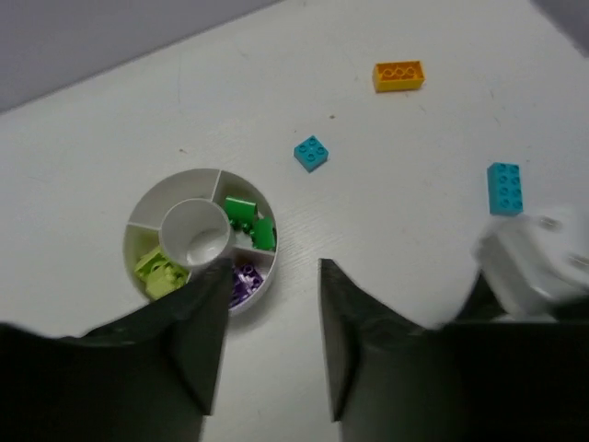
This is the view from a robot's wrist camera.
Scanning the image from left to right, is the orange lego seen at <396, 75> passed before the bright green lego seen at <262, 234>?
No.
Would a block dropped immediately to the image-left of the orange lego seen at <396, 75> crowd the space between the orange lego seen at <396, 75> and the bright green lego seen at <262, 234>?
Yes.
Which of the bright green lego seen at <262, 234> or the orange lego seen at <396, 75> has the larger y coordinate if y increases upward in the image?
The orange lego.
